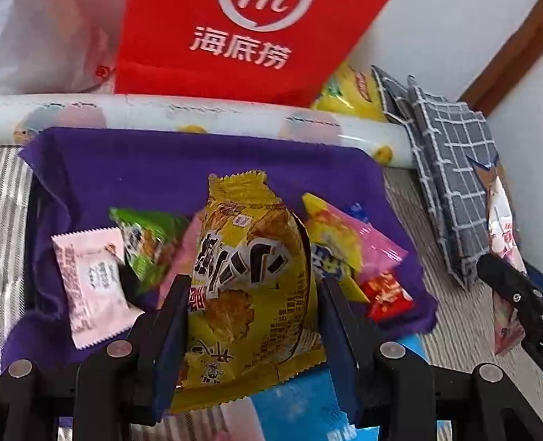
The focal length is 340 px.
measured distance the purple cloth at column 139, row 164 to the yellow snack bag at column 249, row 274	8.7 inches
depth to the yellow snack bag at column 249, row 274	3.6 inches
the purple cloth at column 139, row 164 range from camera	10.8 inches
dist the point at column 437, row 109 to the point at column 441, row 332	13.8 inches
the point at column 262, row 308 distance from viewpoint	3.8 inches
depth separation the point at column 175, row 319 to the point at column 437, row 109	15.8 inches
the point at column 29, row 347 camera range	5.8 inches
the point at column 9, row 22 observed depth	6.3 inches
